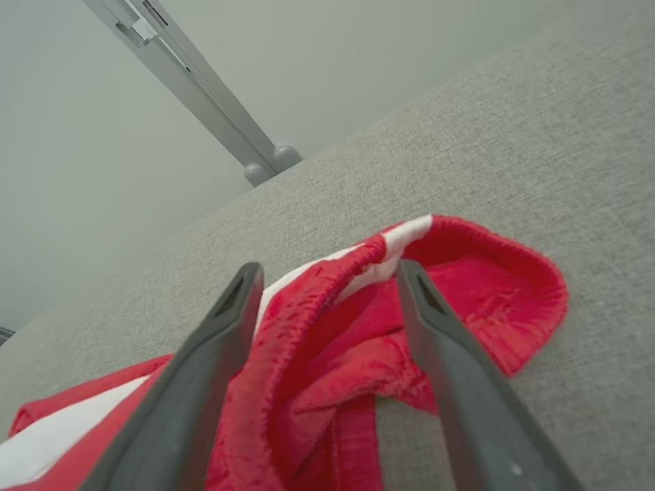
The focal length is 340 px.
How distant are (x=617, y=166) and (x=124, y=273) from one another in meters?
0.370

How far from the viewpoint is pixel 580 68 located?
17.2 cm

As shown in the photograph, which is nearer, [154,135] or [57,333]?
[57,333]

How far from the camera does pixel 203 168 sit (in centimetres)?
58.9

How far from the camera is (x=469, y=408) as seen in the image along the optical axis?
0.212 feet

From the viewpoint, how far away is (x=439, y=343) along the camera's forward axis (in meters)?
0.078

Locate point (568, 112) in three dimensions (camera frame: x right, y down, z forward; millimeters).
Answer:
(114, -63, 159)

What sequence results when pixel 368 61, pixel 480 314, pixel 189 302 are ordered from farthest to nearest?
pixel 368 61, pixel 189 302, pixel 480 314

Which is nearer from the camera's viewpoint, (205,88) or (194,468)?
(194,468)

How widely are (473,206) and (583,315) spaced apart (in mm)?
62

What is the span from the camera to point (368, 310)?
0.440ft

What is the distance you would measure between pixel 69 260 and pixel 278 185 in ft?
2.347

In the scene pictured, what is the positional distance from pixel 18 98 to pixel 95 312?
1.332ft

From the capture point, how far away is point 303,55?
1.515ft

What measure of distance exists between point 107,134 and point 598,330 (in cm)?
64.0

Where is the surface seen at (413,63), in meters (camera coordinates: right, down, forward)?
(0.122, -0.260, 0.478)

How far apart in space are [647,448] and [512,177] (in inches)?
4.22

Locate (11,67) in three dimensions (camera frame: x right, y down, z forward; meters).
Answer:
(-0.439, -0.248, 0.433)

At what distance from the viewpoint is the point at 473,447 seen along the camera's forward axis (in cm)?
6.0

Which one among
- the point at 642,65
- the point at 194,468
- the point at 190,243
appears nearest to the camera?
the point at 194,468

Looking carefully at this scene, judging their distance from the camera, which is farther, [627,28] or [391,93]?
[391,93]

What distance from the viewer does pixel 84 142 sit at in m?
0.528

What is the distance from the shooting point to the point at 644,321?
101mm
